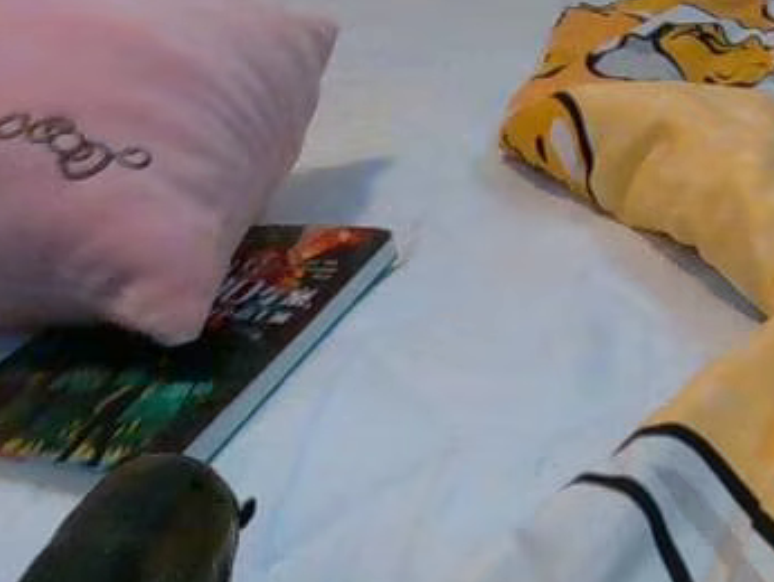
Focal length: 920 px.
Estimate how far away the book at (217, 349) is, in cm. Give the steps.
Physical size ≈ 20.0 cm
Opposite edges: (2, 455), (392, 264)
Size in pixels = √((392 − 2)² + (455 − 264)²) = 434 px
Depth = focal length × physical size ÷ size in pixels = 920 × 20.0 ÷ 434 = 42.4 cm
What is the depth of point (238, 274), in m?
0.453
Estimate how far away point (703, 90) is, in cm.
47.1
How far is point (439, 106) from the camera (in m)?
0.688
